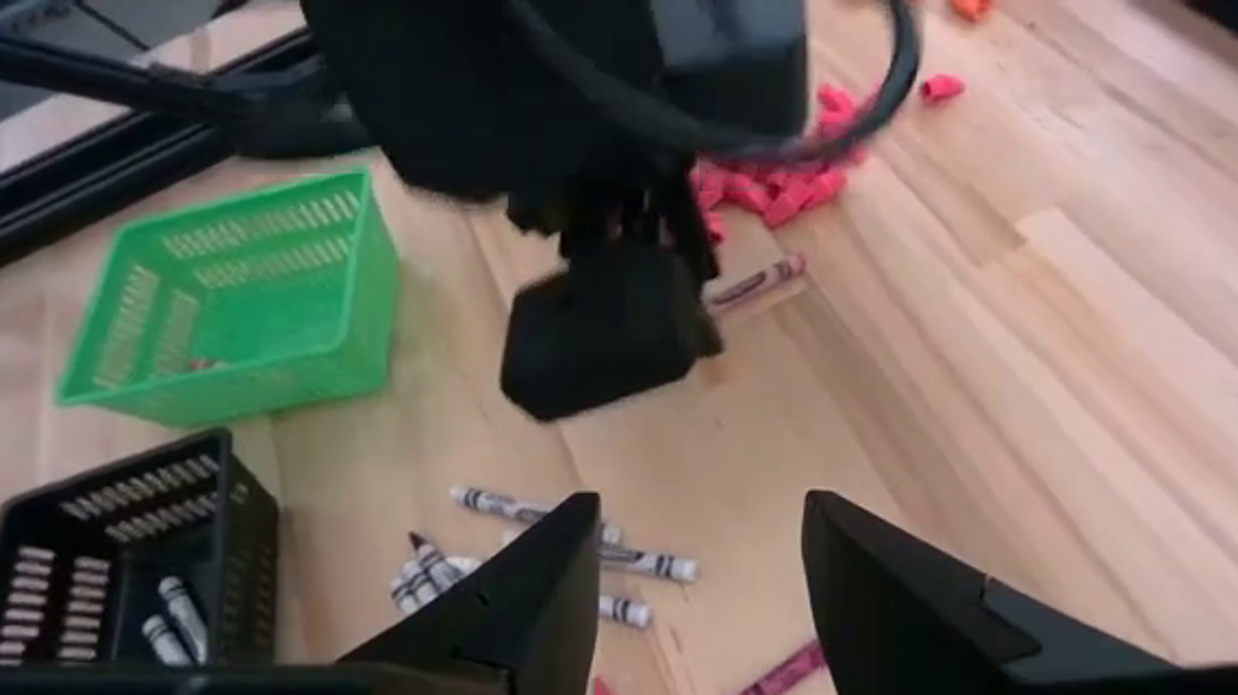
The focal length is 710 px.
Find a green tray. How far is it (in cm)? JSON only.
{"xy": [235, 329], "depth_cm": 40.3}
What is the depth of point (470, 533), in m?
0.312
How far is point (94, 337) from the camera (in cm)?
34.8
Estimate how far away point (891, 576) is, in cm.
7.7
